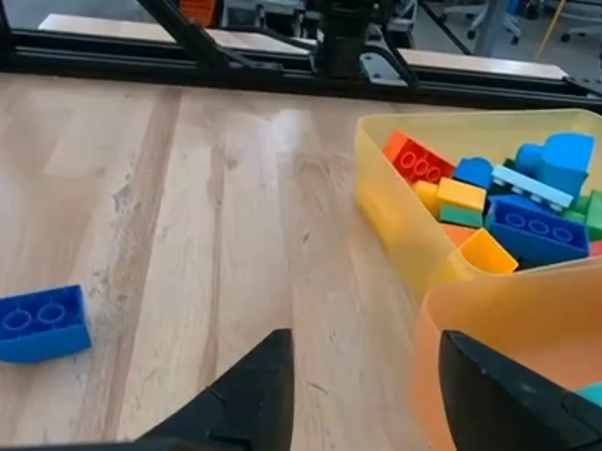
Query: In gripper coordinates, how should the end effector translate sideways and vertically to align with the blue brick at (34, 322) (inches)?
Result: left: 6.4 inches, down: 2.3 inches
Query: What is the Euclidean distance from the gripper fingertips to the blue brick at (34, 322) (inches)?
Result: 8.4 inches
